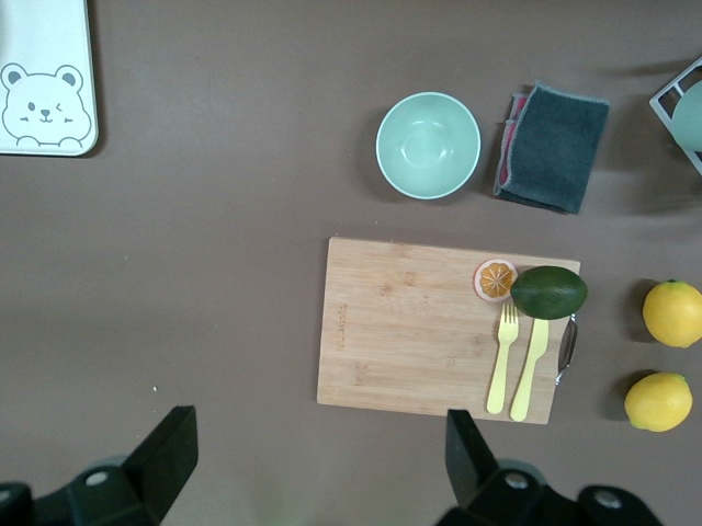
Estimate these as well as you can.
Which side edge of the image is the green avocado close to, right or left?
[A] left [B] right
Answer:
[B] right
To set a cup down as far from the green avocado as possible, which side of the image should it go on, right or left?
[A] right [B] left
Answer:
[B] left
